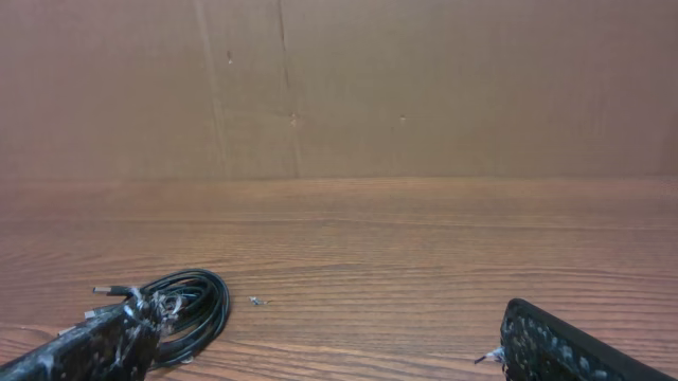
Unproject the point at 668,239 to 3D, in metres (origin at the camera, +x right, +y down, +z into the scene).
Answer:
(0.394, 0.060, 0.404)

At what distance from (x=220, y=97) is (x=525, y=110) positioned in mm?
519

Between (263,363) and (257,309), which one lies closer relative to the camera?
(263,363)

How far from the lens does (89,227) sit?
0.54 meters

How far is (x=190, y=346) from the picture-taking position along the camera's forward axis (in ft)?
1.00

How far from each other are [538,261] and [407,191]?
0.23 meters

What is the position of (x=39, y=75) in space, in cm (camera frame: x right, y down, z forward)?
(-56.4, -21.6, 64.7)

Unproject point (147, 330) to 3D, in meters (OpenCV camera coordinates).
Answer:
(-0.046, 0.035, 0.084)

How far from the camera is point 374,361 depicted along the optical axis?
287mm

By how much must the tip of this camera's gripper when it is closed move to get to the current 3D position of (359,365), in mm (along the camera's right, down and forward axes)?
(20, 113, 190)

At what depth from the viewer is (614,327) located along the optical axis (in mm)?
300

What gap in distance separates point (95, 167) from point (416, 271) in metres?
0.70

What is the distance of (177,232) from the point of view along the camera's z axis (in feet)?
1.66

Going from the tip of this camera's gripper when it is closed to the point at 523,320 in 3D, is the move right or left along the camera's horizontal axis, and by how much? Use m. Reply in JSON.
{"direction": "right", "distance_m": 0.047}

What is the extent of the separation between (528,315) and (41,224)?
0.71 metres

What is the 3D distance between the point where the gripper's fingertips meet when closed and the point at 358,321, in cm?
25.3

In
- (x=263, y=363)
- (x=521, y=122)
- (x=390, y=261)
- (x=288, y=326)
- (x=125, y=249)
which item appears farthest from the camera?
(x=521, y=122)

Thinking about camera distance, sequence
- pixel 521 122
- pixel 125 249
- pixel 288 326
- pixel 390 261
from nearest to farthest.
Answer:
pixel 288 326 < pixel 390 261 < pixel 125 249 < pixel 521 122

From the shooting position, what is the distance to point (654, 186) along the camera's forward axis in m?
0.52

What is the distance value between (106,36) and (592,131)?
0.84 metres

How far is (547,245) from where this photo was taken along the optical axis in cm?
41.3

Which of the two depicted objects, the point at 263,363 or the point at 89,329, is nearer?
the point at 89,329

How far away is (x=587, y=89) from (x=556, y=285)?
34.7 centimetres

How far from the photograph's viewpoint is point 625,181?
0.55 meters

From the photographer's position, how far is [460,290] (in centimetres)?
35.6

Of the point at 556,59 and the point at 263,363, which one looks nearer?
the point at 263,363

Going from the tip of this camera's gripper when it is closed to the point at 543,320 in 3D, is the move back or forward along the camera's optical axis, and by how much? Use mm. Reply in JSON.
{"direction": "back", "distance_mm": 17}
